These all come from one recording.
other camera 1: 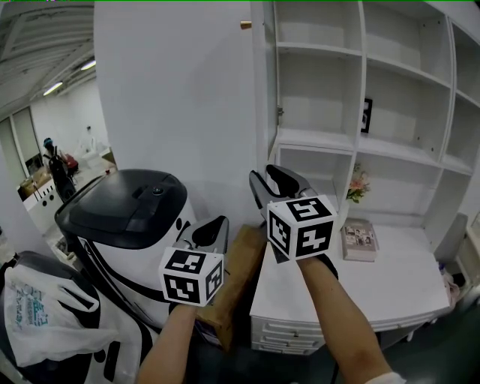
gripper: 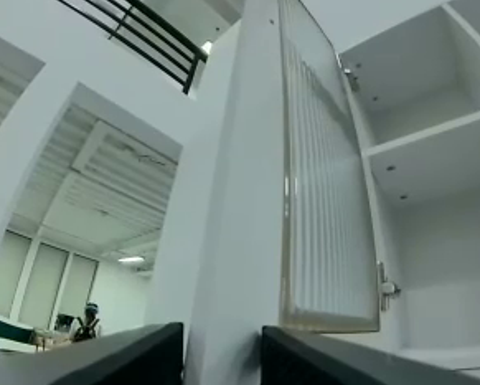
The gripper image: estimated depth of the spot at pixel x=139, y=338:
75 mm
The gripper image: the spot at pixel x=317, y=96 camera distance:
251 mm
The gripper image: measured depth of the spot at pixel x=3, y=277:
3887 mm
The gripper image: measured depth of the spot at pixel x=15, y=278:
4070 mm
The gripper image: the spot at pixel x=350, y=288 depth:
190 mm
